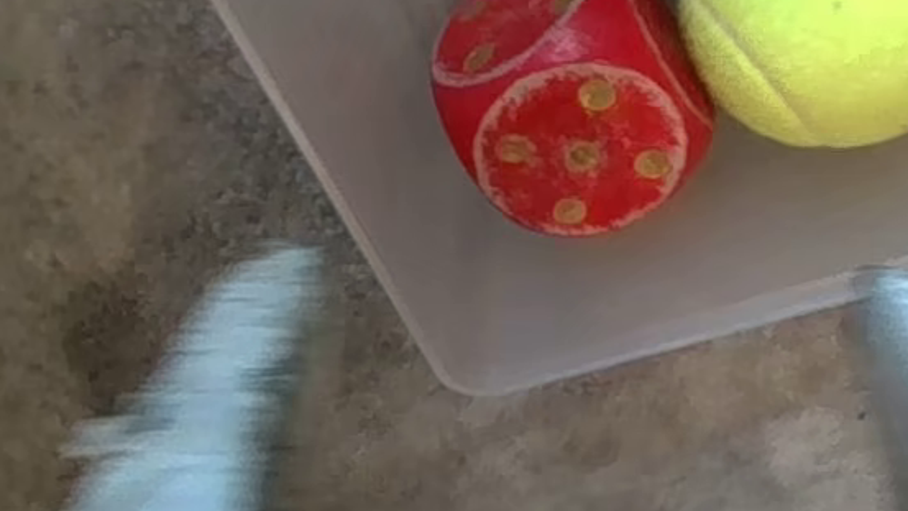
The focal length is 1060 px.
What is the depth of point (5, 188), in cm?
29.6
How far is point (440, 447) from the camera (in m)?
0.385
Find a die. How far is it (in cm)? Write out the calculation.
Position in the image: (564, 82)
Edge pixels: (459, 157), (676, 27)
Apparent size = sqrt((676 - 459)^2 + (157 - 27)^2) = 253 px
Real size ≈ 5.3 cm
Distance from the camera = focal length * real size / apparent size = 1060 * 5.3 / 253 = 22.2 cm
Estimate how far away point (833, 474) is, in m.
0.404
